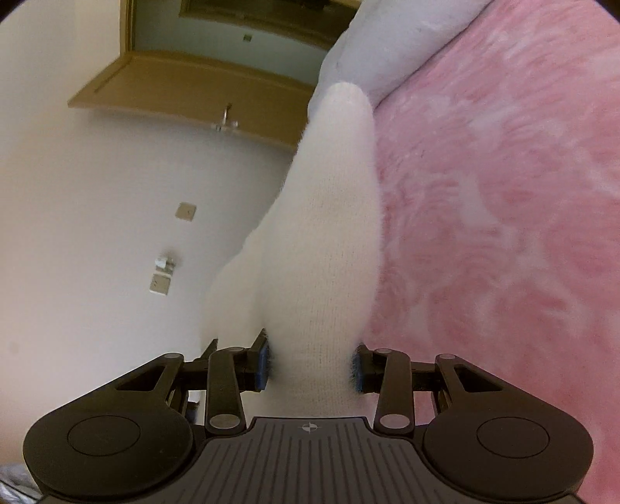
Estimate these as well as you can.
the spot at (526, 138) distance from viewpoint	21 cm.
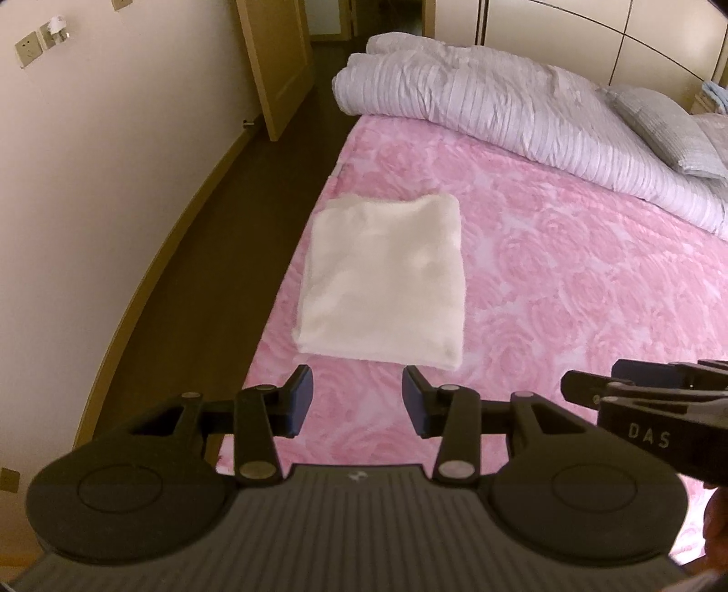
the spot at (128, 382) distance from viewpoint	95 cm.
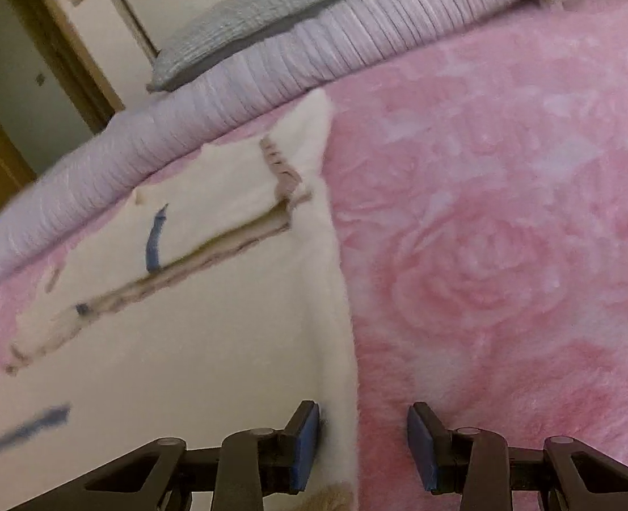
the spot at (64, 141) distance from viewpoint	235 cm.
